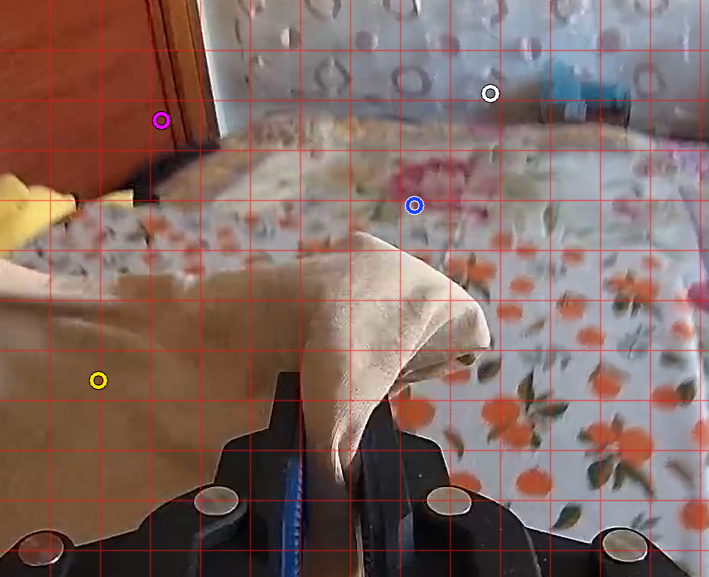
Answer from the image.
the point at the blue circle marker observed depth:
1.1 m
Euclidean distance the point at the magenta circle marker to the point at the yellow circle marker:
1.4 m
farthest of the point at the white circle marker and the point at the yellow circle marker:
the point at the white circle marker
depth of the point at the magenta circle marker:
1.4 m
